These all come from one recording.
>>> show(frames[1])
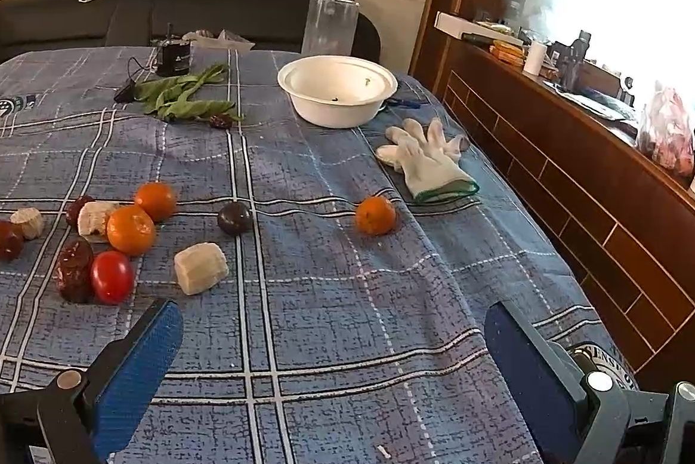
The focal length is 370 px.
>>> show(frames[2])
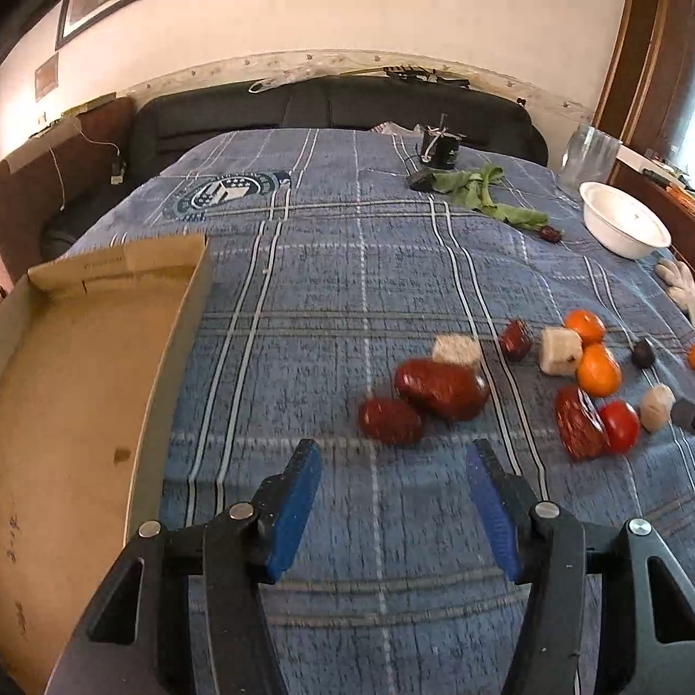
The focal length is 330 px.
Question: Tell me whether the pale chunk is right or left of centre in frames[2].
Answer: right

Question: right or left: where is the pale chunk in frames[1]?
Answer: left

